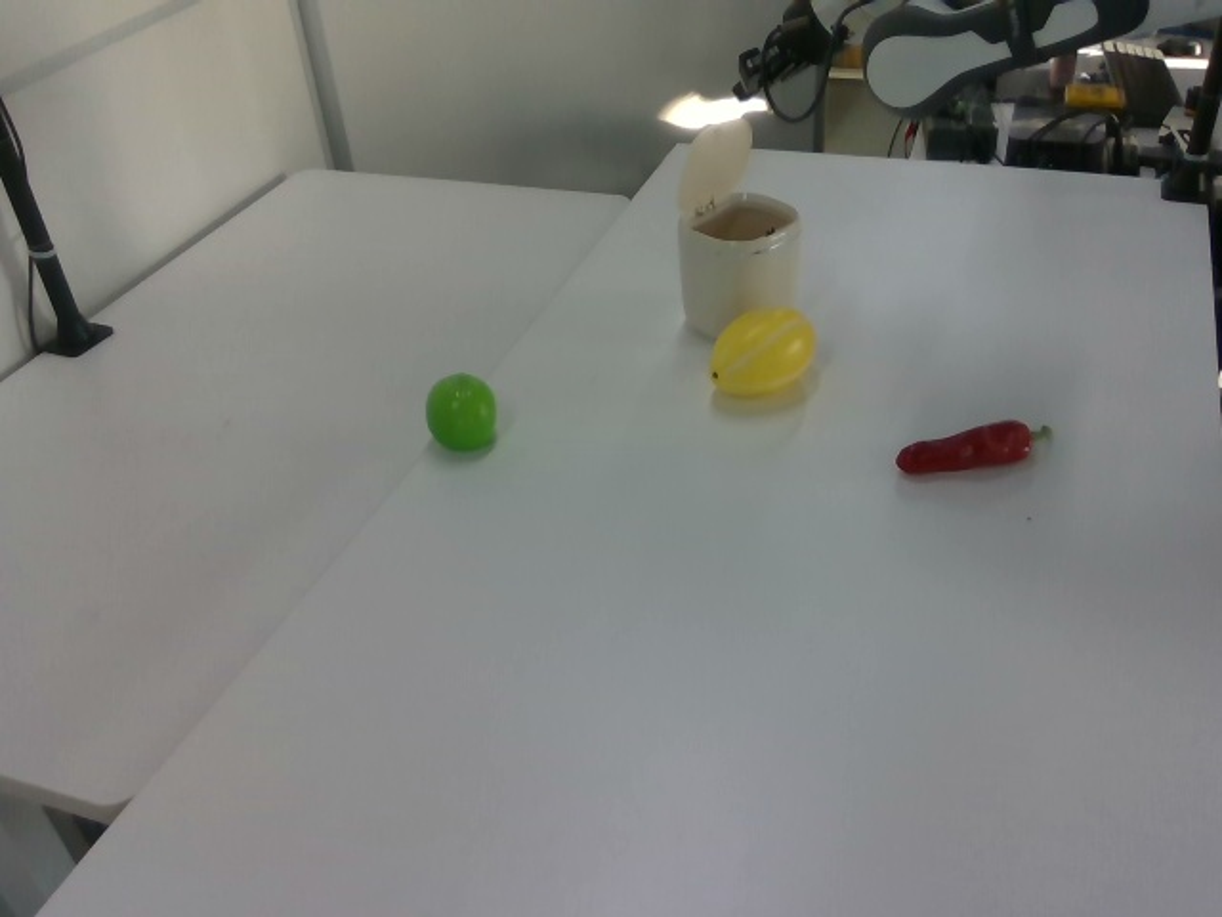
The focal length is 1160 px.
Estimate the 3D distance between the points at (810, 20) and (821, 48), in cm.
3.1
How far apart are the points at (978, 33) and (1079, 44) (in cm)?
8.4
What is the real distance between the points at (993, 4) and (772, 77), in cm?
32.9
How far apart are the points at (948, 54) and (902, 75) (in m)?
0.044
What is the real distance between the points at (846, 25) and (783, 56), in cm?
9.2
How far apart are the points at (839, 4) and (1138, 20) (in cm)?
30.6
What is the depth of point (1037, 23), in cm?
98.0
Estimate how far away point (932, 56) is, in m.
1.040
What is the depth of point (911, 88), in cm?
106.4
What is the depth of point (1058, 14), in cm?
96.8
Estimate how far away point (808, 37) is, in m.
1.210
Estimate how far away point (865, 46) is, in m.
1.089
